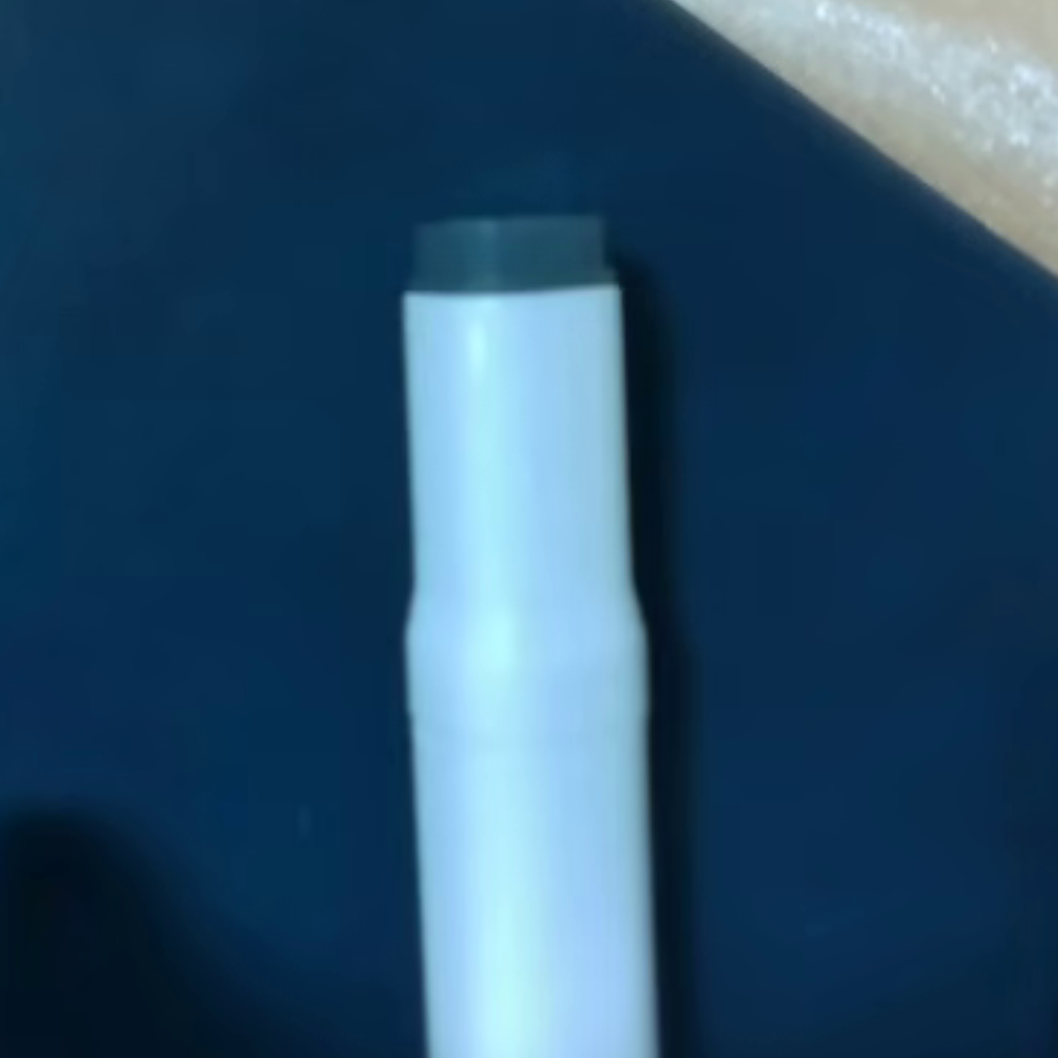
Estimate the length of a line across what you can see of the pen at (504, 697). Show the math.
Physical size ≈ 1.9 cm
Endpoints: (407, 702), (650, 692)
Size in pixels = √((650 − 407)² + (702 − 692)²) = 243 px
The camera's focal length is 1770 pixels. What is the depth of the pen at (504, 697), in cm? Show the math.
Depth = focal length × physical size / size in pixels = 1770 × 1.9 / 243 = 13.8 cm
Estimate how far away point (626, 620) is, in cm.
13.9
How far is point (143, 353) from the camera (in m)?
0.15
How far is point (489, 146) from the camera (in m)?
0.15
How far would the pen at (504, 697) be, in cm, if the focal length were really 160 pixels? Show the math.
Depth = focal length × physical size / size in pixels = 160 × 1.9 / 243 = 1.3 cm
